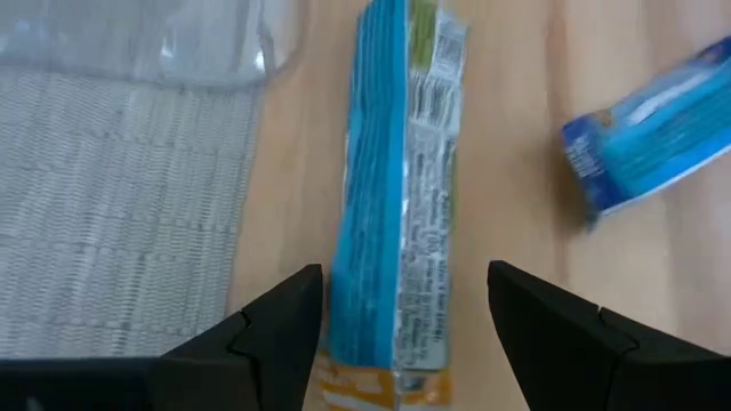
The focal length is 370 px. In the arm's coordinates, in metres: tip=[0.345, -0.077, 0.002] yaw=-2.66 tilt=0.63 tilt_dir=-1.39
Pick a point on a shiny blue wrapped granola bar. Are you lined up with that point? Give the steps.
Shiny blue wrapped granola bar: pixel (394, 217)
Where the gripper would land, going straight down: (402, 273)
Error right in the picture ~ -0.006 m
Error up in the picture ~ 0.013 m
Picture right, in the arm's axes = (cos(yaw), sin(yaw)) = (cos(-2.66), sin(-2.66)) = (-0.886, -0.463)
Picture up, in the arm's axes = (-sin(yaw), cos(yaw)) = (0.463, -0.886)
Move = error right * picture right + error up * picture up = -0.006 * (-0.886, -0.463) + 0.013 * (0.463, -0.886) = (0.011, -0.009) m
Goal = tip + move = (0.345, -0.077) + (0.011, -0.009) = (0.356, -0.086) m
Length of the move = sqrt(0.011**2 + (-0.009)**2) = 0.014 m
Lined up (within 0.02 m)? 0.014 < 0.02, so yes
